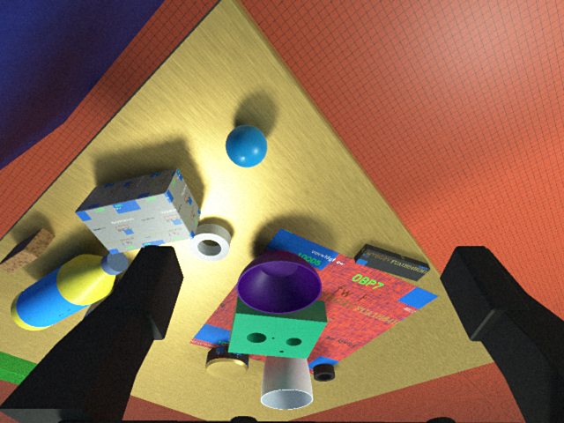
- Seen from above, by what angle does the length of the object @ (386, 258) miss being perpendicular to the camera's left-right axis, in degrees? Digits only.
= 65
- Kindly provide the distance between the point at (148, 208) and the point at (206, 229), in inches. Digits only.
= 3
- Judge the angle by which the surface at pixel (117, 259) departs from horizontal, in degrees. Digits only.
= 90
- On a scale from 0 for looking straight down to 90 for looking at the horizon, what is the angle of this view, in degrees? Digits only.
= 39
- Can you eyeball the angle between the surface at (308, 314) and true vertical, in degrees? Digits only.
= 0
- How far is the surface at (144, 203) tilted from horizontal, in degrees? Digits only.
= 0
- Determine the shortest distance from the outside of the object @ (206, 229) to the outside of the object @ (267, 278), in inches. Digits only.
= 1
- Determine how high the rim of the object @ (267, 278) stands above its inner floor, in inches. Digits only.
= 2
